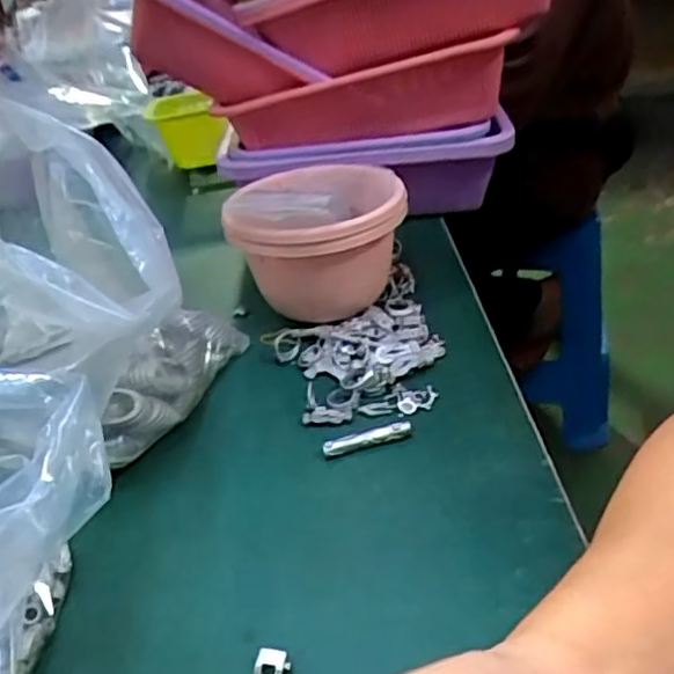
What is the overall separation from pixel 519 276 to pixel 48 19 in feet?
3.273

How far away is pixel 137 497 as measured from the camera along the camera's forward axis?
0.462m

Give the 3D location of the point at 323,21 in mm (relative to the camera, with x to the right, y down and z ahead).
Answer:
(-11, -263, 579)

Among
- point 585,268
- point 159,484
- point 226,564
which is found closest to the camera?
point 226,564

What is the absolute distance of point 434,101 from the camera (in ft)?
2.080

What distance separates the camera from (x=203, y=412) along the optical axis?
1.718 feet

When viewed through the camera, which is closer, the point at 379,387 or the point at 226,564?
the point at 226,564

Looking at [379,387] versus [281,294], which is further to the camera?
[281,294]

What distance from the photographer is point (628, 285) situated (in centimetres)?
178.4

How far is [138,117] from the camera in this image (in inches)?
36.22

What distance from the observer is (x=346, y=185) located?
0.607 m

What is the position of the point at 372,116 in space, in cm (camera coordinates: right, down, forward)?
(3.2, -20.2, 63.7)

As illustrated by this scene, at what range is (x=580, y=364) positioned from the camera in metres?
1.360

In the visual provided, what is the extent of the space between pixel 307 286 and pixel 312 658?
0.953 feet

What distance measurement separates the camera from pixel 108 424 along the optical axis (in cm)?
44.1

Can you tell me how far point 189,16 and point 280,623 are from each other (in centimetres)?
48.6

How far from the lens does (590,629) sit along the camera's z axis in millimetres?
253

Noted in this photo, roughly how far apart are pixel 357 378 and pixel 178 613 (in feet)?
0.679

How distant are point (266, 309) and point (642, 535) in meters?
0.391

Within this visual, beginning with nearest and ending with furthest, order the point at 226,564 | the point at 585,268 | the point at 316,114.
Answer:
the point at 226,564 → the point at 316,114 → the point at 585,268

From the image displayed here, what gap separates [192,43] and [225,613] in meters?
0.482

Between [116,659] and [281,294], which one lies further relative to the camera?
[281,294]

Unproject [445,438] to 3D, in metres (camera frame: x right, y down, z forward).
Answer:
(0.074, 0.069, 0.472)
